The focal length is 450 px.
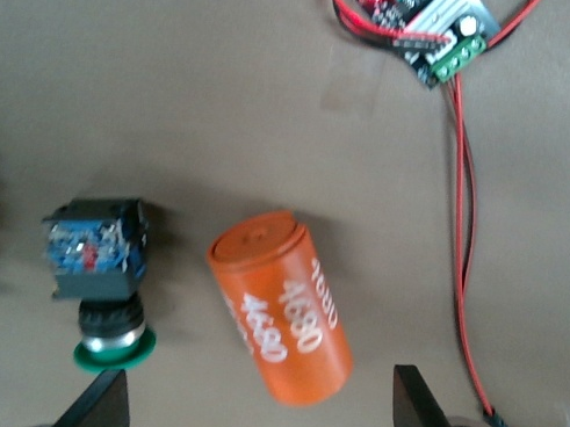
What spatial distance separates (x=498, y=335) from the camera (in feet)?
0.790

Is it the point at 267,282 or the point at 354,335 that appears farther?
the point at 354,335

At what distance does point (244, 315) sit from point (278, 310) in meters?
0.016

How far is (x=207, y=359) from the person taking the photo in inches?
9.89

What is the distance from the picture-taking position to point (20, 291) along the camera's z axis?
0.237 metres

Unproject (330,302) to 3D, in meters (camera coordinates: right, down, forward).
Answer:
(0.021, 0.040, 0.205)

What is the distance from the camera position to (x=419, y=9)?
17.1cm

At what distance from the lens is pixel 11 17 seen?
0.184 meters

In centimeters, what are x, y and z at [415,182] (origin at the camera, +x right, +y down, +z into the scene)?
(6.1, -1.4, 20.9)

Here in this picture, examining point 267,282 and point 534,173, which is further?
point 534,173

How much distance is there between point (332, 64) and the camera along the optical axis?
0.620 feet

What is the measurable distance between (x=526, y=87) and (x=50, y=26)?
20.3cm

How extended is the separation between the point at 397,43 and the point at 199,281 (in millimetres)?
147

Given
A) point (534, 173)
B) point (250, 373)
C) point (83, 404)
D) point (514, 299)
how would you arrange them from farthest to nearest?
point (250, 373)
point (514, 299)
point (534, 173)
point (83, 404)

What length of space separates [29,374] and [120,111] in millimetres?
165

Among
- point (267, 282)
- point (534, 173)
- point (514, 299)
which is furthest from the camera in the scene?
point (514, 299)

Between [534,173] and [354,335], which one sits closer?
[534,173]

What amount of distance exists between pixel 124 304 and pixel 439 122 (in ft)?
0.548

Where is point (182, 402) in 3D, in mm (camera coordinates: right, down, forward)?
(-59, 110, 263)

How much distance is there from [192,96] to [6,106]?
0.272ft

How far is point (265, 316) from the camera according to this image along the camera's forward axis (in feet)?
0.625

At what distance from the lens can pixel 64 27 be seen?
0.185 meters

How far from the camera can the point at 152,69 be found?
0.628 ft
